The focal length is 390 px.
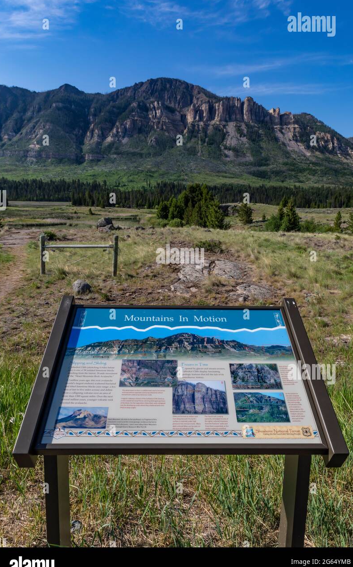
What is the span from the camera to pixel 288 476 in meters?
1.93

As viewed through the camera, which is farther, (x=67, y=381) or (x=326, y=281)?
(x=326, y=281)

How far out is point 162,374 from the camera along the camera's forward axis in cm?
199

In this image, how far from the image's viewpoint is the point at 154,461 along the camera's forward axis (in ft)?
9.64

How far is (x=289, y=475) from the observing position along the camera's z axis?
192 centimetres

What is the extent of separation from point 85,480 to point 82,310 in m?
1.16

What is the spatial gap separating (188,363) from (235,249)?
1216 cm

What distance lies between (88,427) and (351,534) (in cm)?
165

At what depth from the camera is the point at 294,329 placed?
2.15 meters

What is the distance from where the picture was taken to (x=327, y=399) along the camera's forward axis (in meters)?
1.87

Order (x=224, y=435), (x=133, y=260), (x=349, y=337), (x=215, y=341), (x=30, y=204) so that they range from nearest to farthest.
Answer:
(x=224, y=435) → (x=215, y=341) → (x=349, y=337) → (x=133, y=260) → (x=30, y=204)

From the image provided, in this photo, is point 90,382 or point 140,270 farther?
point 140,270

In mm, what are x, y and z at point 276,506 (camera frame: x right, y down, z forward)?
(615, 1378, 2448)

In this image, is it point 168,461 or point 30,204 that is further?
point 30,204

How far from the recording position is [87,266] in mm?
11401

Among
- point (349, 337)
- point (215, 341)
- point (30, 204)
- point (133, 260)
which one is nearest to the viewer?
point (215, 341)

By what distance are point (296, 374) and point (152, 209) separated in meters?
62.0

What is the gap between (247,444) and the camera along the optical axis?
170cm

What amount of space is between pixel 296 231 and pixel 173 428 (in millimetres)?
32952

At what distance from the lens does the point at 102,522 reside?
2333 millimetres

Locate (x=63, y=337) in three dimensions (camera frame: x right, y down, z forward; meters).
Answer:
(-0.60, 0.28, 2.09)

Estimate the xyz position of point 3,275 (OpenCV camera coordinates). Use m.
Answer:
(-4.91, -0.23, 11.24)

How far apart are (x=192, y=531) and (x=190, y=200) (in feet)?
97.9
